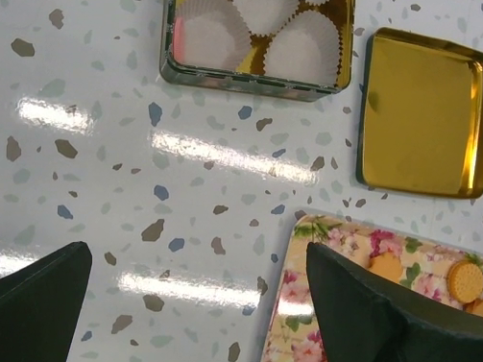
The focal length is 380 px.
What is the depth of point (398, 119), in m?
0.42
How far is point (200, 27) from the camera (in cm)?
34.6
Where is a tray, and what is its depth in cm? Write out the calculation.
Position in the image: (427, 99)
Edge pixels: (418, 192), (435, 39)
Apparent span = √((435 - 418)² + (192 - 39)²) = 154 px
Real span ≈ 17.7 cm
Distance = focal length × real span / apparent span = 380 × 17.7 / 154 = 43.7 cm
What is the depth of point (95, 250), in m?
0.34
